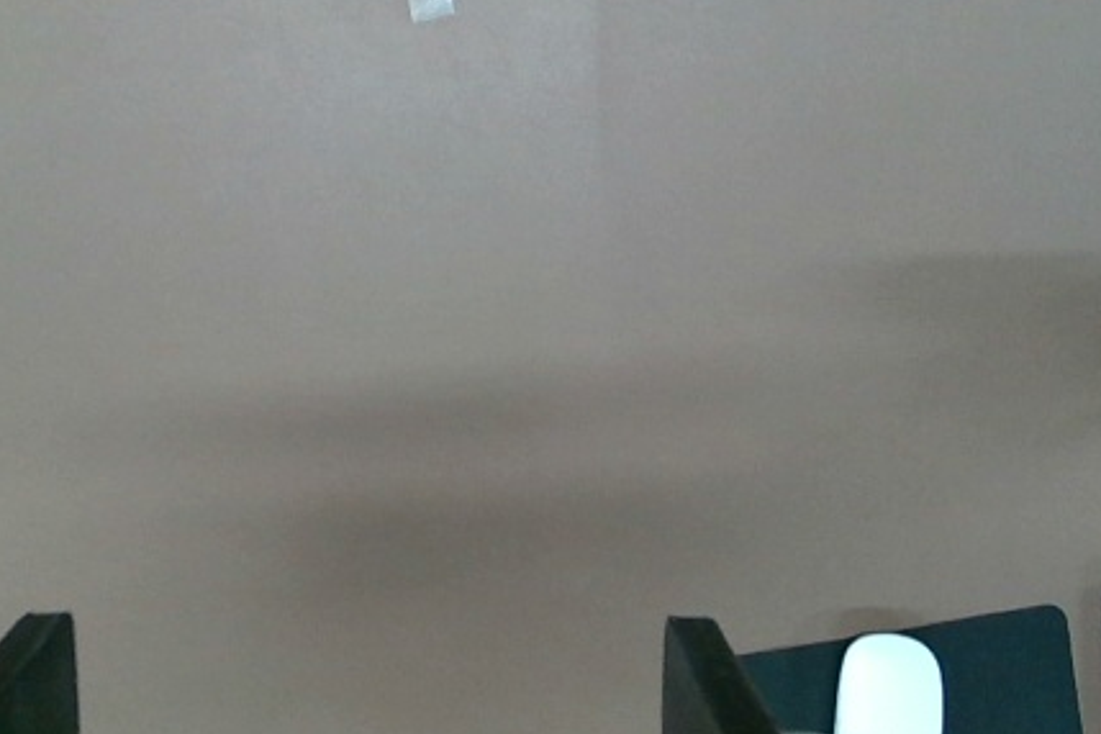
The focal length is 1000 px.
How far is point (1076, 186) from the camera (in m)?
0.549
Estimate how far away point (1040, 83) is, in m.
0.544
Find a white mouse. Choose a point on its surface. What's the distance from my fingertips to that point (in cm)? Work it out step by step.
Where the fingertips would meet: pixel (371, 638), depth ≈ 16.4 cm
White mouse: pixel (889, 709), depth ≈ 56.0 cm
Ahead = object depth − fingertip depth = 56.0 − 16.4 = 39.6 cm
Right of the fingertips ≈ 26.9 cm
Down from the fingertips ≈ 19.1 cm
Straight-line distance = √(ahead² + right² + down²) = √(39.6² + 26.9² + 19.1²) = 51.5 cm
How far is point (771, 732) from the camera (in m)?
0.117
